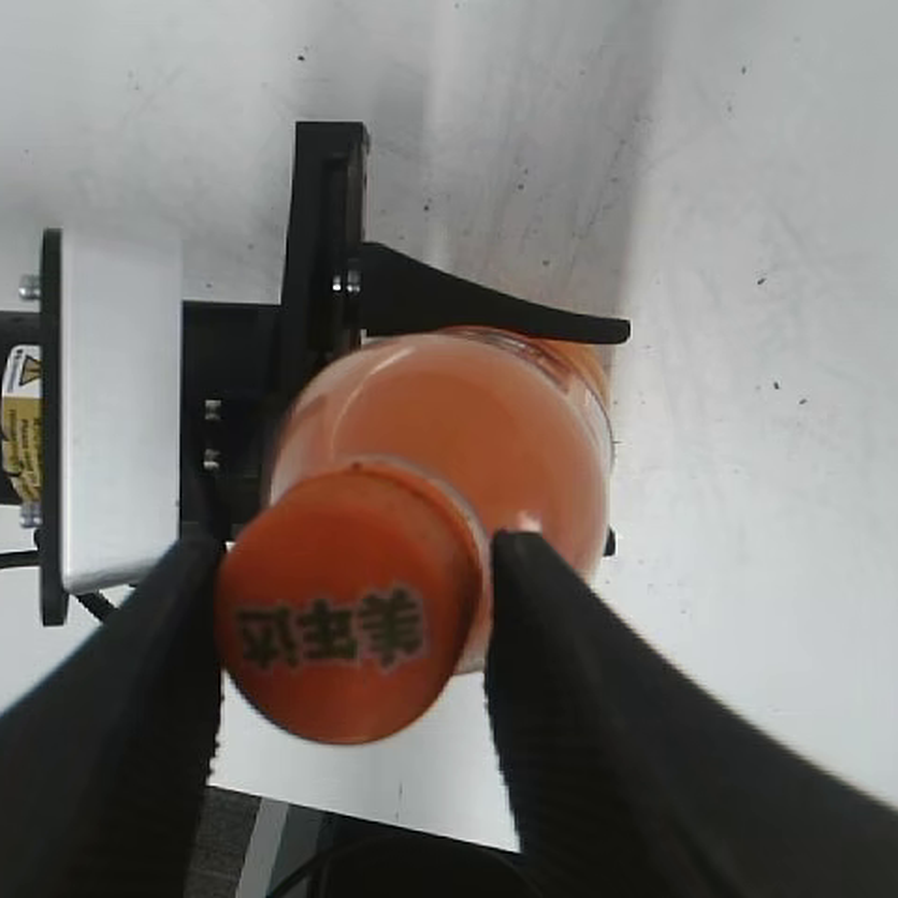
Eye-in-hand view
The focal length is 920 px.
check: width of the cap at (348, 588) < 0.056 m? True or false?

True

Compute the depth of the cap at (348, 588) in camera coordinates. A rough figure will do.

Depth: 10 cm.

